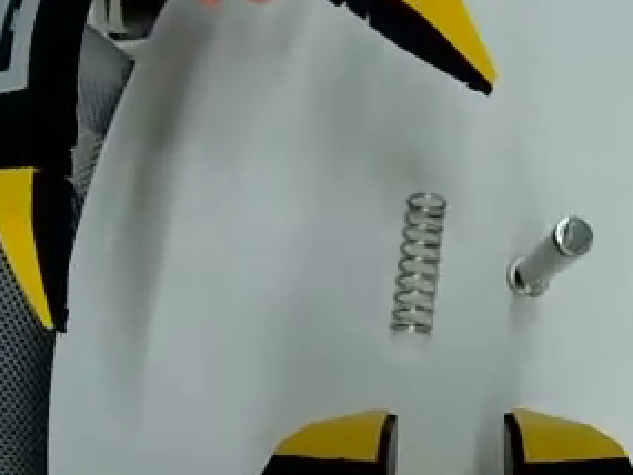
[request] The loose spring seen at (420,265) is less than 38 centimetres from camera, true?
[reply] yes
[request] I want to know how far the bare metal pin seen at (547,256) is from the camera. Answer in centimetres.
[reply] 12.2
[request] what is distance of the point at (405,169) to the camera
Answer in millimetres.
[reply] 191
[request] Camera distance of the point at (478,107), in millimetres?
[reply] 194
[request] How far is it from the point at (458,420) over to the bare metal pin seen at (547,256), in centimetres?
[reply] 7.2
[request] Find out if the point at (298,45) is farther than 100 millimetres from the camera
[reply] yes
